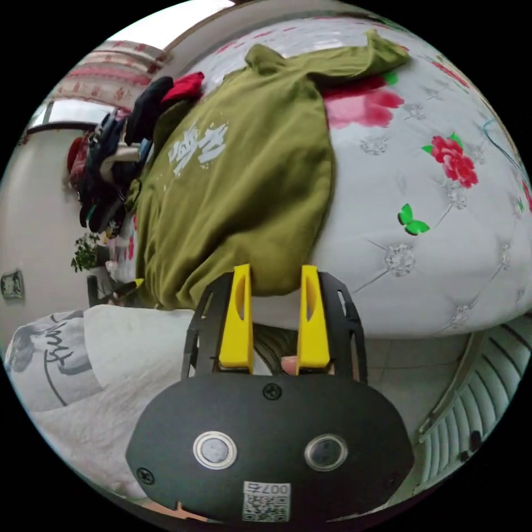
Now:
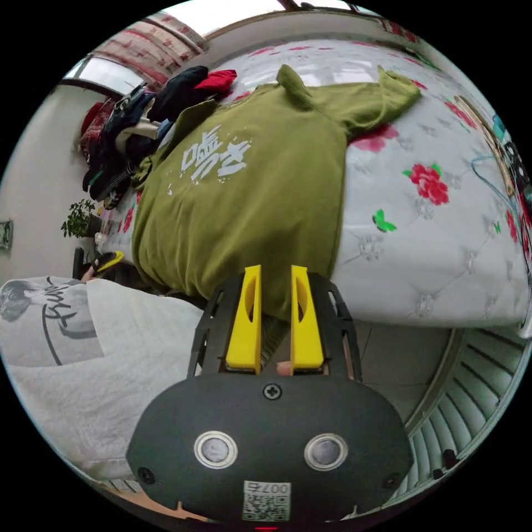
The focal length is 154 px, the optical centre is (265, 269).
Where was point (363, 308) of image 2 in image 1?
[393, 331]
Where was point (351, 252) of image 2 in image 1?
[376, 268]
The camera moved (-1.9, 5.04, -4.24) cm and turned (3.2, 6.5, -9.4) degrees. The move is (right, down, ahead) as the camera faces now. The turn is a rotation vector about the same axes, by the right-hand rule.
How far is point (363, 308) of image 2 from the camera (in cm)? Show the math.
Same point in image 1: (393, 331)
Lens distortion: too large to triangulate
Estimated depth ≈ 19.8 cm
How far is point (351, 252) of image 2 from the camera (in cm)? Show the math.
Same point in image 1: (376, 268)
Lens distortion: too large to triangulate
Estimated depth ≈ 20.1 cm
